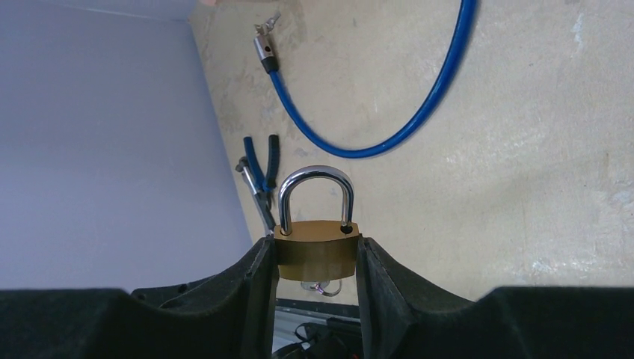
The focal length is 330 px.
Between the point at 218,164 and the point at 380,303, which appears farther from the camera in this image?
the point at 218,164

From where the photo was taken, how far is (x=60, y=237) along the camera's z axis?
579mm

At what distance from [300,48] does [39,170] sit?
1.720ft

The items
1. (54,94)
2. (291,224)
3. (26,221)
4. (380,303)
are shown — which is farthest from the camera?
(54,94)

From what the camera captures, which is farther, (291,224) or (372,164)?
(372,164)

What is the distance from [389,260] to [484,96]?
0.823 feet

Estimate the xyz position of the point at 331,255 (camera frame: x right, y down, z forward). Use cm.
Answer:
(0.4, 3.3, 14.9)

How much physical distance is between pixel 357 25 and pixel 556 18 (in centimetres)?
21.4

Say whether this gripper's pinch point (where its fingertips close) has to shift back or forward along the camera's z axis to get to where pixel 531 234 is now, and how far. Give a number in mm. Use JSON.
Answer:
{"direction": "forward", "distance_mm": 144}

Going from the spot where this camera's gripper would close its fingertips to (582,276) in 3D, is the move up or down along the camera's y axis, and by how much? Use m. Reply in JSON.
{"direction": "down", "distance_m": 0.051}

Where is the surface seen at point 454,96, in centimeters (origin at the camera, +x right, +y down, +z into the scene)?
(13.1, -8.7, 32.2)

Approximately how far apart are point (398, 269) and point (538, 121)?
244 millimetres

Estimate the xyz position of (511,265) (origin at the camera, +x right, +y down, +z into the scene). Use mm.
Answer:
(182, 79, 312)

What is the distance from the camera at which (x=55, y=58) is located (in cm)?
64.0

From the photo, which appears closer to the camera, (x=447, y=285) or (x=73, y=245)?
(x=447, y=285)

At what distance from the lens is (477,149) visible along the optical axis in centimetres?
31.5

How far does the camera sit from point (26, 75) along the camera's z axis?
0.607 m

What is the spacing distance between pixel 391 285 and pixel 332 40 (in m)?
0.410

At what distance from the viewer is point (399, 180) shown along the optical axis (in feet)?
1.296

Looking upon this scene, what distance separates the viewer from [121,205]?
2.116 feet

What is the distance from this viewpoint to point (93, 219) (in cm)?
61.3

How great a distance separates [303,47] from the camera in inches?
19.02

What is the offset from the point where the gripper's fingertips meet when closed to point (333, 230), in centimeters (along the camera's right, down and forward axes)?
(0.7, -0.4, 0.7)

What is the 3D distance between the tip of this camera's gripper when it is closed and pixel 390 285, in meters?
0.062

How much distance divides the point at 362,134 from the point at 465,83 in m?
0.148

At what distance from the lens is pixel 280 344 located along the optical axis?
0.733 m

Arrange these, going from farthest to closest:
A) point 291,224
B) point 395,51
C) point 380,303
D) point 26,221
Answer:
point 26,221 > point 395,51 > point 291,224 > point 380,303
